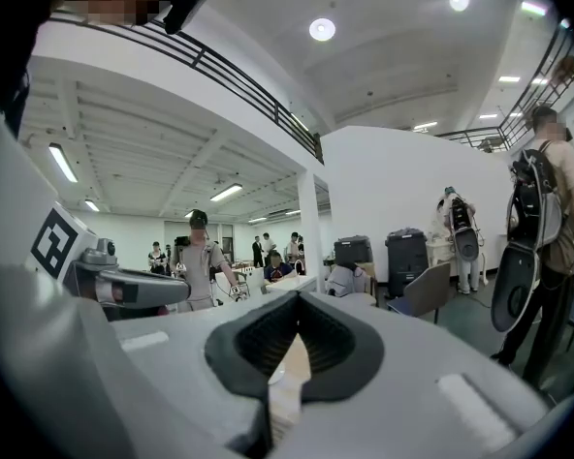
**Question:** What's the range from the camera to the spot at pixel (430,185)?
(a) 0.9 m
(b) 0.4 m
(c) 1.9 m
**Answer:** c

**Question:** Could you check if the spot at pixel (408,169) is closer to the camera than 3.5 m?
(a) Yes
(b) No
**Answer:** a

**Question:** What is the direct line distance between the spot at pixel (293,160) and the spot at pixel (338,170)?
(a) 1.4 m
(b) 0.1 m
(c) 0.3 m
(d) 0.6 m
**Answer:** a

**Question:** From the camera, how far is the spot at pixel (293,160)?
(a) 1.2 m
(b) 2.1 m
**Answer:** b

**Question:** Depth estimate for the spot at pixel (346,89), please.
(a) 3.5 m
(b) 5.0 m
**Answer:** a

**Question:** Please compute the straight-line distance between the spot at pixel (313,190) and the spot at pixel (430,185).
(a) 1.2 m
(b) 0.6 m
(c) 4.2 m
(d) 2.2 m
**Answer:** d

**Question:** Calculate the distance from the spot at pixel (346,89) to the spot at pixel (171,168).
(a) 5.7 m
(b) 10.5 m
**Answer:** a

